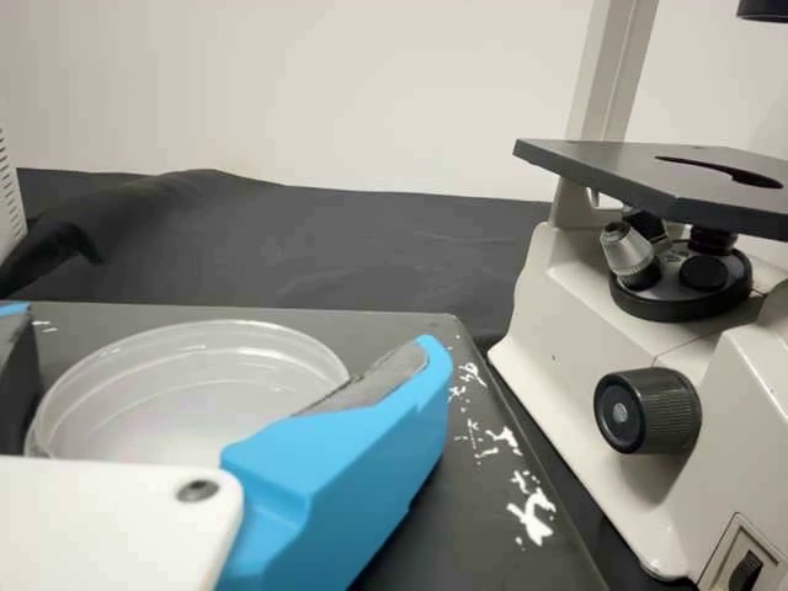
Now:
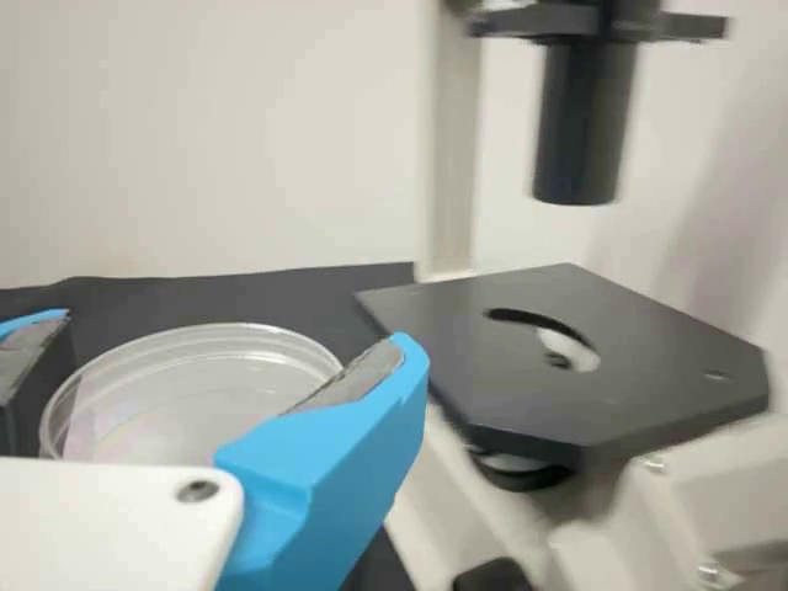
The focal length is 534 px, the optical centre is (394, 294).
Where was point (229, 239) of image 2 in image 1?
[340, 151]
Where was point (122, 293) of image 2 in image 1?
[240, 187]
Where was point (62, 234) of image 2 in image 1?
[191, 127]
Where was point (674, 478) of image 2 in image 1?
out of view
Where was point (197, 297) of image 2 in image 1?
[308, 198]
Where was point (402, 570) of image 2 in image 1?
[519, 411]
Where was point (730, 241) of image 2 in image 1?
out of view
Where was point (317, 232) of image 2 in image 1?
[423, 154]
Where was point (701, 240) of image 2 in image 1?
out of view
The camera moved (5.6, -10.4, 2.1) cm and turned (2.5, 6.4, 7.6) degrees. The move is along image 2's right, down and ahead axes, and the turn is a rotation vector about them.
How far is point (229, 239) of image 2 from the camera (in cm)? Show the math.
Match in image 1: (340, 151)
Lens distortion: small
Corrected for the turn = (340, 151) rotated by (-2.5, -6.4, -7.6) degrees = (263, 186)
Shift in y = 186 - 239 = -53 px
Pixels from centre = 186 - 294 = -108 px
Depth = (focal length · move down - pixels from centre · move ahead) / shift = (534 · (-10.4) - (-108) · 2.1) / (-53) = (-5553.6 - (-226.8)) / (-53) = -5326.8 / (-53) = 100.5 cm
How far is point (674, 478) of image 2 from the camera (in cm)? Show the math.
Match in image 1: out of view, so can't triangulate
Estimated depth ≈ 22.6 cm
